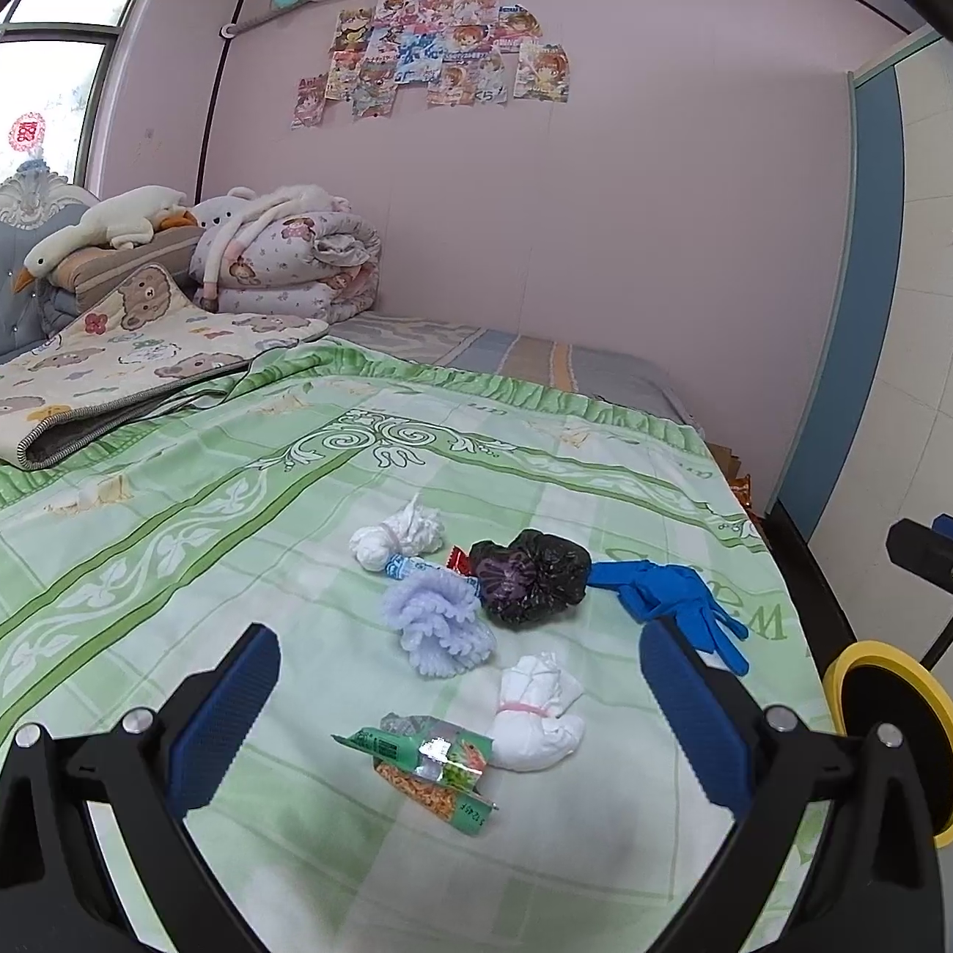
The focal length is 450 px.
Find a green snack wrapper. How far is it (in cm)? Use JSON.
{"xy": [428, 759], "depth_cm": 16.9}
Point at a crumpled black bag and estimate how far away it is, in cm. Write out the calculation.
Position in the image: (531, 575)
Endpoints: (521, 531), (545, 622)
Size in the image = √((545 - 521)² + (622 - 531)²) = 94 px
Real size ≈ 7.0 cm
Distance from the camera = focal length · real size / size in the image = 450 · 7.0 / 94 = 33.5 cm
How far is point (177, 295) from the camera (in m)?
1.18
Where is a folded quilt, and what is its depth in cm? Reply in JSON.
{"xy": [290, 256], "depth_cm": 117.5}
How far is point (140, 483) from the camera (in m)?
0.41
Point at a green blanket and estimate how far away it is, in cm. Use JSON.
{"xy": [165, 514], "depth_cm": 37.4}
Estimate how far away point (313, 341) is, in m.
1.01
